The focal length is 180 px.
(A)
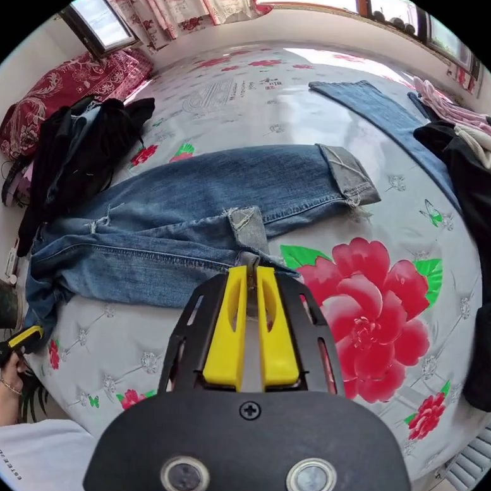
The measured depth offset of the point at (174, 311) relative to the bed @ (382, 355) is 7 cm.
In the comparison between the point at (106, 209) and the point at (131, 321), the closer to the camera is the point at (131, 321).
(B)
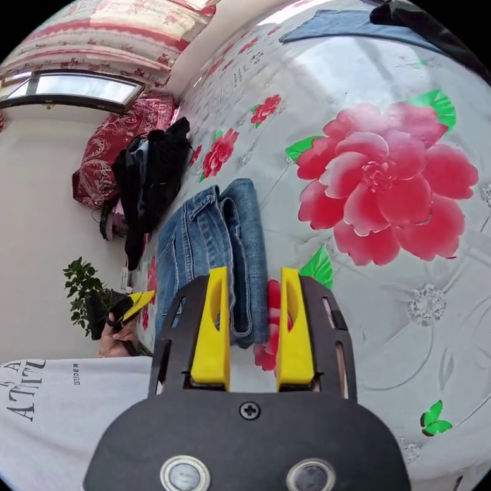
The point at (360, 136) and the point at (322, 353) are 23 cm apart.
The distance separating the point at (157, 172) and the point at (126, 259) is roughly 105 cm.
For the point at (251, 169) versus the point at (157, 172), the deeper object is the point at (157, 172).
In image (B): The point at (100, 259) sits 114 cm from the camera.
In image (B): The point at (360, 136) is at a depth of 16 cm.
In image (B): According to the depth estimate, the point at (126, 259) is 126 cm from the camera.
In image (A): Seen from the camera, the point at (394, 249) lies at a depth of 19 cm.
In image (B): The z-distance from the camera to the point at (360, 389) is 11 cm.
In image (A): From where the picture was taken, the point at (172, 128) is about 42 cm away.
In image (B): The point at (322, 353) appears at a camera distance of 6 cm.
